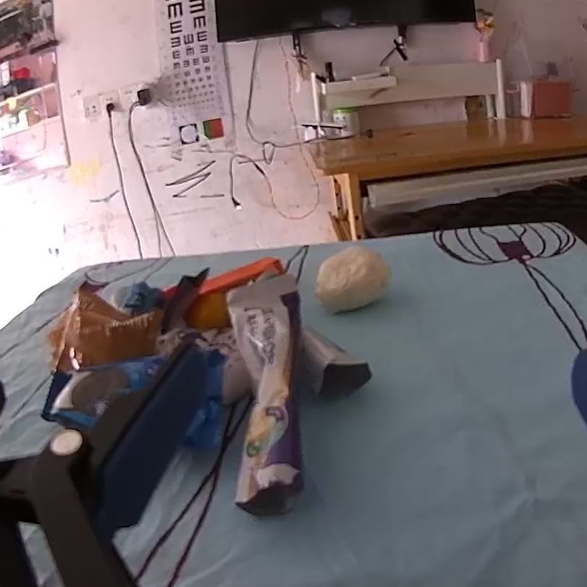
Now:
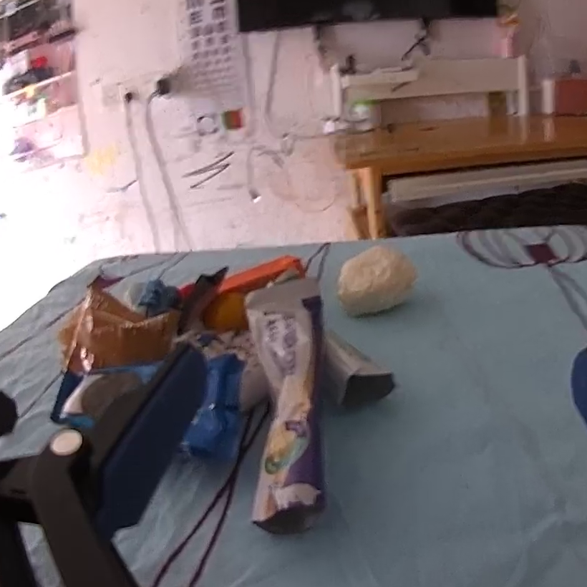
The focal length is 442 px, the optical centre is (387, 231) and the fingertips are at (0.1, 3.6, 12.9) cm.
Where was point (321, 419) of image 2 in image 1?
[299, 406]
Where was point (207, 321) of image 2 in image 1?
[190, 320]
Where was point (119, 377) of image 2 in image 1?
[106, 374]
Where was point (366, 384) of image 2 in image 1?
[342, 374]
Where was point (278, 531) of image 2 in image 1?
[261, 513]
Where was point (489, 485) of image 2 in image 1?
[461, 467]
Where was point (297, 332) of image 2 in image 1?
[275, 325]
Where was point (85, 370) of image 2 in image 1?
[74, 368]
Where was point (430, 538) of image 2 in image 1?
[404, 516]
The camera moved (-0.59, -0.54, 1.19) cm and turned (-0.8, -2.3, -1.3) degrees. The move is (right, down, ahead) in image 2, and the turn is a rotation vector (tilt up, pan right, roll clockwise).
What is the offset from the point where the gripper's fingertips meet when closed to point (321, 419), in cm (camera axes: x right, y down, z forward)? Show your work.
In image 1: (299, 406)
Lens distortion: too large to triangulate
Estimated depth ≈ 16.7 cm
Right of the camera ≈ -2.7 cm
Down from the camera ≈ 7.7 cm
From the fingertips = (right, down, depth) − fingertips = (-2.7, 7.7, 16.7) − (0.1, 3.6, 12.9) = (-2.8, 4.1, 3.8) cm
Is that point where the fingertips would close? no
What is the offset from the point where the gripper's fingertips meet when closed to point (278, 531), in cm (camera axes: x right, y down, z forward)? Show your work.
In image 1: (261, 513)
Lens distortion: too large to triangulate
Estimated depth ≈ 13.7 cm
Right of the camera ≈ -4.2 cm
Down from the camera ≈ 11.6 cm
From the fingertips = (right, down, depth) − fingertips = (-4.2, 11.6, 13.7) − (0.1, 3.6, 12.9) = (-4.3, 8.0, 0.8) cm
Is that point where the fingertips would close? no
